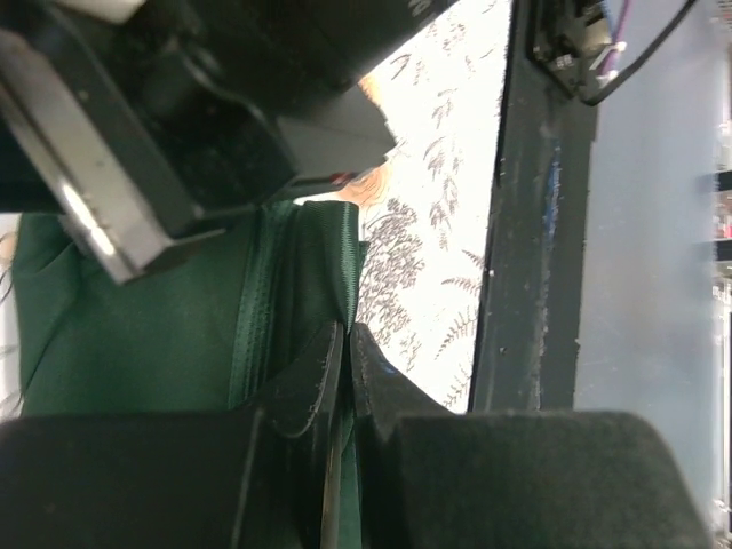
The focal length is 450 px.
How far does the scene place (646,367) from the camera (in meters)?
0.443

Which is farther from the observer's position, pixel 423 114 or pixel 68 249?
pixel 423 114

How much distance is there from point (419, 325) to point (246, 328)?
0.356 feet

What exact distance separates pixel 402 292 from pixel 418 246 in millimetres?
29

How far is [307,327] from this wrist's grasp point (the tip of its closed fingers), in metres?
0.017

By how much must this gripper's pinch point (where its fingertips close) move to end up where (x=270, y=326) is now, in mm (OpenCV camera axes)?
(-31, 0, 17)

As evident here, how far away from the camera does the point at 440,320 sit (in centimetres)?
25.8

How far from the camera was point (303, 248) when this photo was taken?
16.0cm

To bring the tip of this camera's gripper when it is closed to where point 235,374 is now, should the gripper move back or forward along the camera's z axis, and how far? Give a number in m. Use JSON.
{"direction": "forward", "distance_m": 0.020}

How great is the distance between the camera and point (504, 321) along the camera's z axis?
29.7 cm

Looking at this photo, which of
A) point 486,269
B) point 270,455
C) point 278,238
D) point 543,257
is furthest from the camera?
point 543,257

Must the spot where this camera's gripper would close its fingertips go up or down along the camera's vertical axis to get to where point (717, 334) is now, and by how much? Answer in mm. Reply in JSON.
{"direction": "down", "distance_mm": 58}

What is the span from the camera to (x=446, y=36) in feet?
0.911

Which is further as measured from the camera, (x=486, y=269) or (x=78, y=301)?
(x=486, y=269)

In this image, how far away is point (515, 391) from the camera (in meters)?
0.300

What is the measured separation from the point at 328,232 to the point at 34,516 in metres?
0.127

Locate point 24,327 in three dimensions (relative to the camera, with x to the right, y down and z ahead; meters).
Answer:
(-0.103, 0.015, 0.137)

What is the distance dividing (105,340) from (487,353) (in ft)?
0.710

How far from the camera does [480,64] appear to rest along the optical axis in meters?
0.299

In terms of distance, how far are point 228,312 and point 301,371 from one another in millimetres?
80

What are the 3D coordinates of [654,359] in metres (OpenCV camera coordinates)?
(0.307, 0.084, 0.457)

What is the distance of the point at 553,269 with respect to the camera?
0.339m

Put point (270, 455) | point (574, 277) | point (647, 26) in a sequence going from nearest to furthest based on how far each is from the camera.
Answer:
point (270, 455) → point (574, 277) → point (647, 26)

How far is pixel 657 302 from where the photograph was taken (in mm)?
470

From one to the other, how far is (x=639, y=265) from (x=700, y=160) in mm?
275

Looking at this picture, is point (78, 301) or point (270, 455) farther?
point (78, 301)

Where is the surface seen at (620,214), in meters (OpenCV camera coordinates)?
(0.252, -0.061, 0.424)
